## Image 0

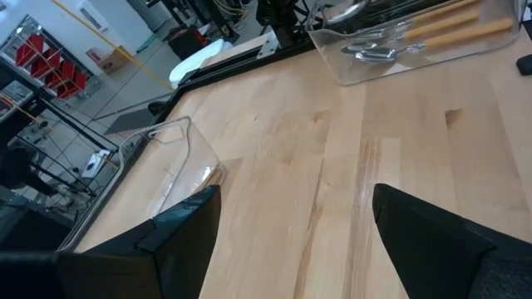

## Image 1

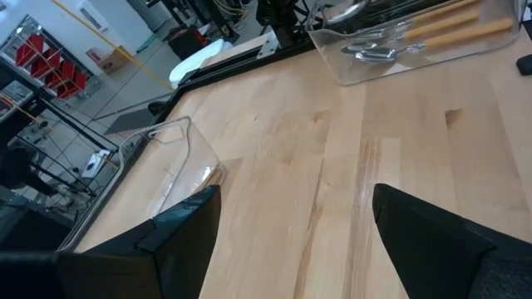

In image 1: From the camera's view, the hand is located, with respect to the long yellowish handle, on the left.
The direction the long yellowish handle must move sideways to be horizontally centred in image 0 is left.
